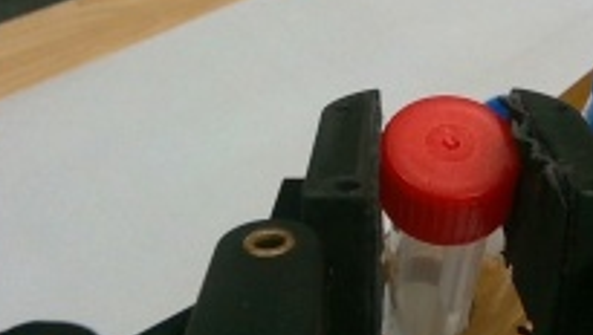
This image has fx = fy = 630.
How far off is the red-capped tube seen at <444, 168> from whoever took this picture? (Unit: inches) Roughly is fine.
It's roughly 3 in from the lens.
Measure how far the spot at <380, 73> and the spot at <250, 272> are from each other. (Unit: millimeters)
That's roughly 261 mm.
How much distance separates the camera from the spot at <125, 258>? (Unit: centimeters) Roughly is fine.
25 cm.
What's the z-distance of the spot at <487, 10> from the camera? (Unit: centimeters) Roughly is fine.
The camera is 35 cm from the spot at <487, 10>.
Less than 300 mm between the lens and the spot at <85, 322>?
Yes
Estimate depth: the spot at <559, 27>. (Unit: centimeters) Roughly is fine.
Around 34 cm.
